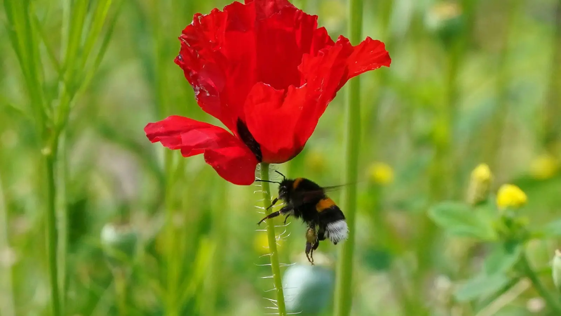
1. From the camera's point of view, is the hairy green stem near (272, 241) more than 30 centimetres away? Answer yes or no.
No.
2. Based on this photo, what's the distance between the spot at (336, 222) and the green leaf near (462, 220), in centimeters? Reply in plain English.
~5.9 centimetres
3. Guess how far the green leaf near (462, 220) is from the lens. Report lengths in centimeters. Reply in plain English.
The depth is 26.2 centimetres.
4. Tell me which of the seed pod near (308, 288) and the bumblebee is more distant from the lens. Reply in plain English.
The seed pod is further away.
5. How far away does the ruffled red petal near (307, 99) sit from the point where this was shot, in centimeters? Reply in plain English.
18.7 centimetres.
6. How far does the spot at (336, 222) lie from the point of view of this shot, in centimeters? Reply in plain English.
It's about 21.6 centimetres away.
7. What depth does the camera see the spot at (203, 35) at, in centimeters? Reply in plain English.
About 19.7 centimetres.
